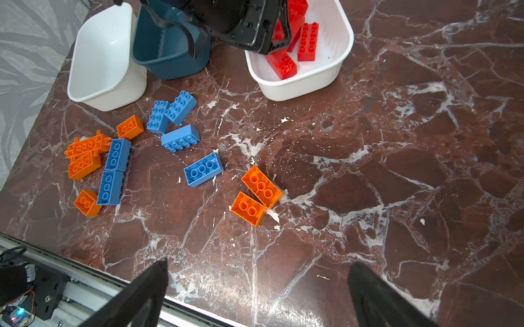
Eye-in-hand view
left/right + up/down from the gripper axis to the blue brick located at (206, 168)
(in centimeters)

Move 8.2 cm left and 6.5 cm down.

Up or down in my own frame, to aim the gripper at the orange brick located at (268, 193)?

It's down.

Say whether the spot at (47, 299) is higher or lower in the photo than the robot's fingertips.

The spot at (47, 299) is lower in the photo.

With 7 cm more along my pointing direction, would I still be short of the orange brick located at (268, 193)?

Yes

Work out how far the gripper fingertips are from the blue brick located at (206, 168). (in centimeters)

25.0 cm from the fingertips.

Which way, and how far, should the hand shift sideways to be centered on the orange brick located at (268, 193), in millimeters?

Around 24 mm right.

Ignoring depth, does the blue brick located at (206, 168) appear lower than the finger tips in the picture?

No.

